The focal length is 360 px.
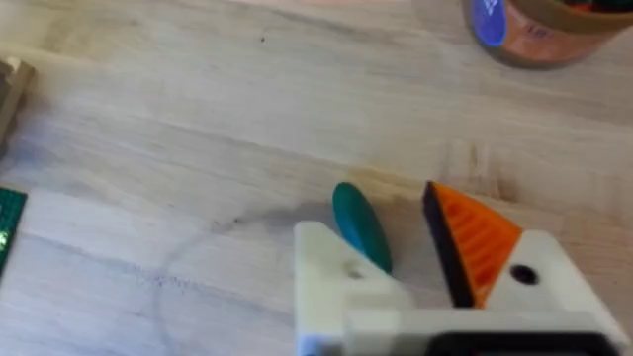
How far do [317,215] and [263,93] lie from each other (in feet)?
0.437

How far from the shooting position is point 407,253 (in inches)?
13.03

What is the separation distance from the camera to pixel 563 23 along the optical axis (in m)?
0.259

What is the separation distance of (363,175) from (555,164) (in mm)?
175

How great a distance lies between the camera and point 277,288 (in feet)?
1.103

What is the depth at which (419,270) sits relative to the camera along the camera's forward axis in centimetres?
32.8

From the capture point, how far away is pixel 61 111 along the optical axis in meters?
0.376

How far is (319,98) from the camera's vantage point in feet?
1.169

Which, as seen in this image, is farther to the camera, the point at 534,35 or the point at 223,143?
the point at 223,143

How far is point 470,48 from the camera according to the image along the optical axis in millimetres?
351

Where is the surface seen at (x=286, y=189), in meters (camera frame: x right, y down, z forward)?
(-0.026, 0.007, 0.348)

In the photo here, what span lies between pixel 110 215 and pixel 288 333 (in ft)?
0.689

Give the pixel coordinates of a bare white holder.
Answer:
(331,282)

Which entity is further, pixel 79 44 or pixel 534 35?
pixel 79 44

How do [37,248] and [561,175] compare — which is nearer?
[561,175]

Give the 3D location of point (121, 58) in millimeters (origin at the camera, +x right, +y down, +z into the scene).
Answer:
(-202, -129, 378)

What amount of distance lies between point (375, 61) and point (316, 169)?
0.400 ft

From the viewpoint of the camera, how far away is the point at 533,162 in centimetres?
33.3
